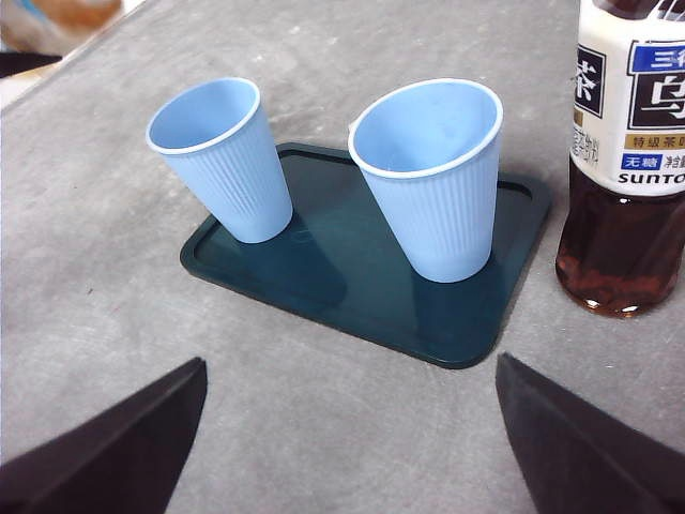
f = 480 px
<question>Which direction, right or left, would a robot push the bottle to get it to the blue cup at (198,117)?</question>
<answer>left</answer>
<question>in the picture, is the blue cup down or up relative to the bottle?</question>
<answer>up</answer>
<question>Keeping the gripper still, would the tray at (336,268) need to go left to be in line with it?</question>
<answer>no</answer>
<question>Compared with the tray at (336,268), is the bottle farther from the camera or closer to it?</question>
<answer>closer</answer>
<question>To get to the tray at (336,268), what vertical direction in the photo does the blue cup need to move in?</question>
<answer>down</answer>
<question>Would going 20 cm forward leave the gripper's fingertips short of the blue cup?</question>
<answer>yes</answer>
